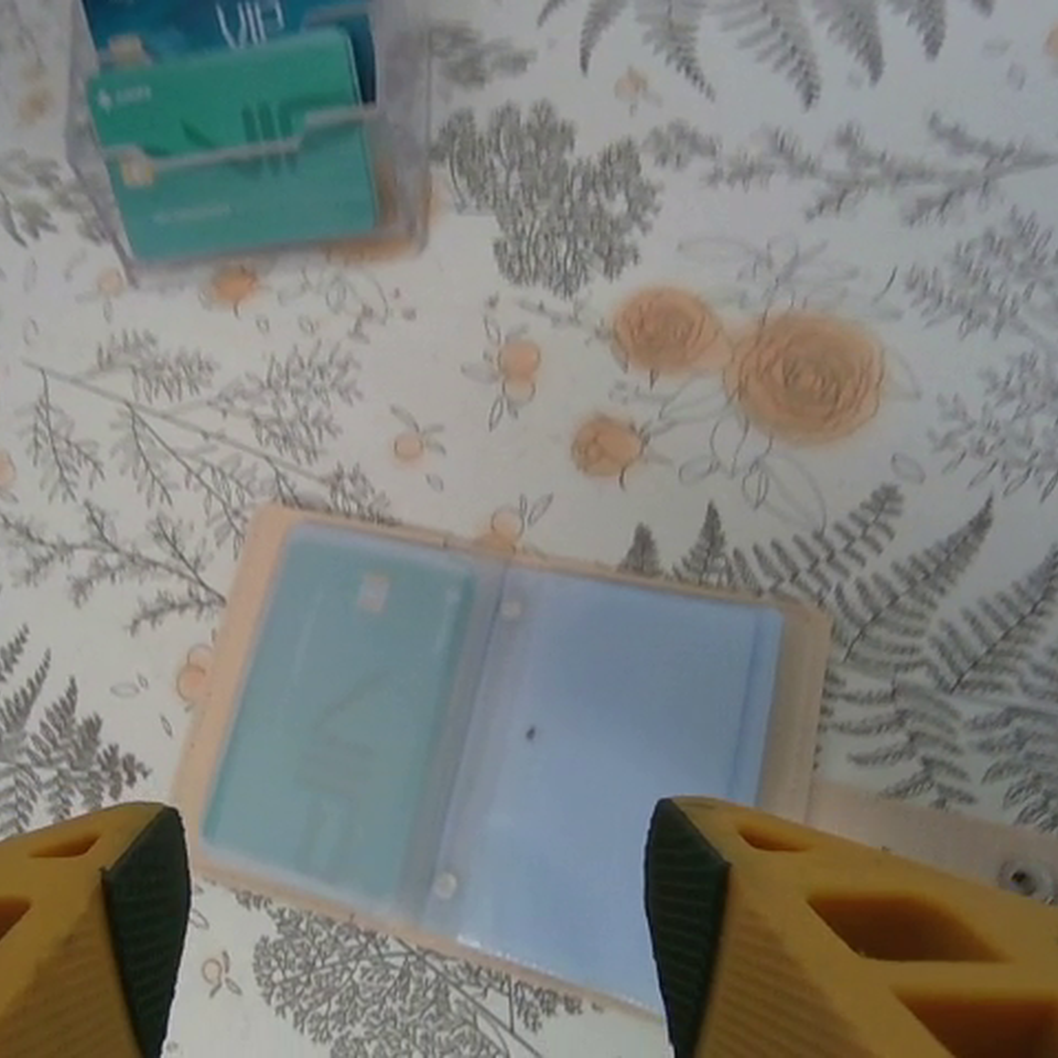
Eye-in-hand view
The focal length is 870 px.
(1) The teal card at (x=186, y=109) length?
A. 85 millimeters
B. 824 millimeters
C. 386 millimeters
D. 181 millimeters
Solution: A
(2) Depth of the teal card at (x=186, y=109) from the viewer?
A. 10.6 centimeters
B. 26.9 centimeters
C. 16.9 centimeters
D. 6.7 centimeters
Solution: B
